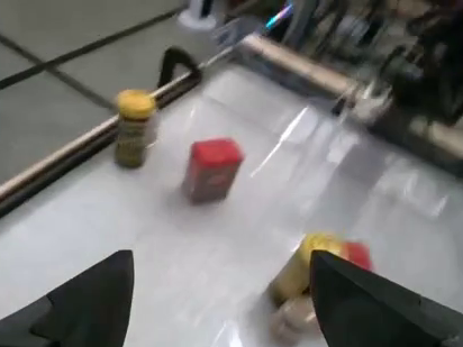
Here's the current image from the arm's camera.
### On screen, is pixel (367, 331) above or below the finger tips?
Below.

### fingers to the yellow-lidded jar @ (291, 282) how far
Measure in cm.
31.6 cm.

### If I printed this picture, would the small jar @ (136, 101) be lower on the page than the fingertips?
No.

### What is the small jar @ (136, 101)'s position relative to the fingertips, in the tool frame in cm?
8.4 cm left; 2.1 cm up; 39.1 cm forward.

